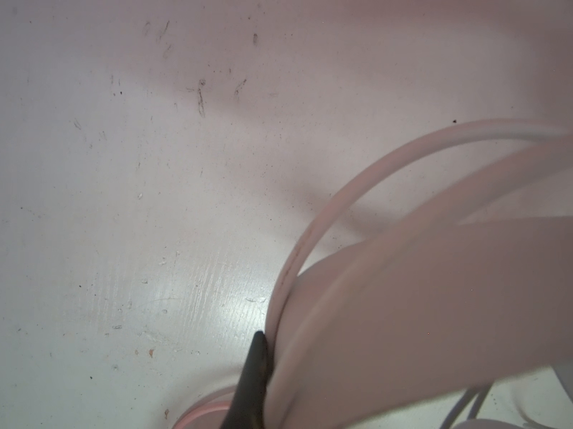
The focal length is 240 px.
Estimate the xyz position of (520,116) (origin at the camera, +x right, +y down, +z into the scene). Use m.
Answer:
(0.171, -0.068, 0.187)

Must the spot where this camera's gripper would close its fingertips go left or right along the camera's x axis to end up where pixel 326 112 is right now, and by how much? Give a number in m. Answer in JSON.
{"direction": "right", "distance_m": 0.035}

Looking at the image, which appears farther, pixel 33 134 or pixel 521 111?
pixel 521 111

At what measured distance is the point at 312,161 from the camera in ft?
0.586

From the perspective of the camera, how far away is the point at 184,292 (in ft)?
0.633

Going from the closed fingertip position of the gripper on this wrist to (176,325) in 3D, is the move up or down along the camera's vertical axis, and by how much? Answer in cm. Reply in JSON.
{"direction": "down", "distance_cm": 3.8}

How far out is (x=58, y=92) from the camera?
0.492 ft

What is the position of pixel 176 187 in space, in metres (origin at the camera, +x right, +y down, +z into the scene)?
(-0.082, -0.019, 0.173)

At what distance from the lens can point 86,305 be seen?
18.7cm

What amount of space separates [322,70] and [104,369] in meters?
0.289

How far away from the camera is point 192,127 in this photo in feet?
0.539

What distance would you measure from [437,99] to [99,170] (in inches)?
9.74

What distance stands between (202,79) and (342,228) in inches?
5.64

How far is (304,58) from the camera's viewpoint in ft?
0.531

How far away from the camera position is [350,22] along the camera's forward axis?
6.30 inches

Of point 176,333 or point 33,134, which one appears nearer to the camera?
point 33,134

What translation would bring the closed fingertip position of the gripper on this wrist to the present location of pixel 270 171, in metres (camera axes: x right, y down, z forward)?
(-0.005, -0.079, 0.083)

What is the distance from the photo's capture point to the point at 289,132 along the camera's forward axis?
17.2cm

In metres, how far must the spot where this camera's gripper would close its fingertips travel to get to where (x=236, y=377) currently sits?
0.156

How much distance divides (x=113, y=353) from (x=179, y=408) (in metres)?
0.078

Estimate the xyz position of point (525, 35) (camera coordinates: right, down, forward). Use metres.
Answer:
(0.163, -0.115, 0.174)

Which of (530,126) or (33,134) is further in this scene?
(530,126)

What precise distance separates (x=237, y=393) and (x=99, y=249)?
0.174m

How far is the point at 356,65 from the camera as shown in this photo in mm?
167

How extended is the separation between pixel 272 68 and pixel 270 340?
6.09 inches
